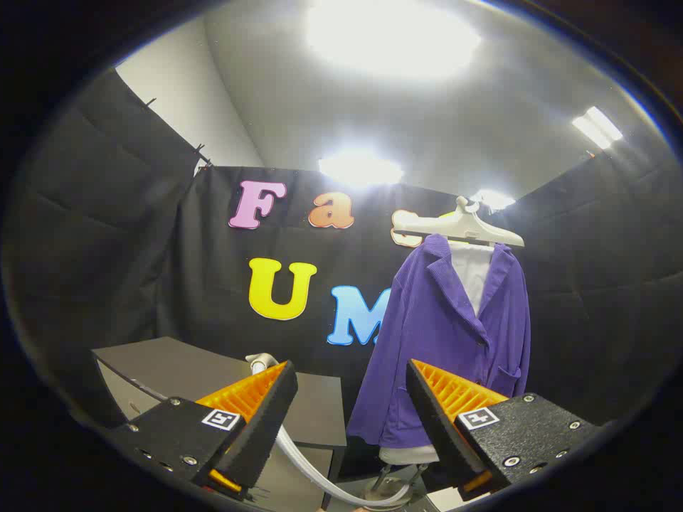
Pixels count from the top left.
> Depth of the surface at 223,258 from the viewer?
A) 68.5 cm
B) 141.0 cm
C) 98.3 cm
C
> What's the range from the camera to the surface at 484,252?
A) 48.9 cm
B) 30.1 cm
A
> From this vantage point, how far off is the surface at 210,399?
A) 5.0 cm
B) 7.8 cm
B
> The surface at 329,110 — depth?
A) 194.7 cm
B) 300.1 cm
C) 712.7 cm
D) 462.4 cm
A
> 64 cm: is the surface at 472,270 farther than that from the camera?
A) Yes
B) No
B
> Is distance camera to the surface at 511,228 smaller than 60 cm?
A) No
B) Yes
A
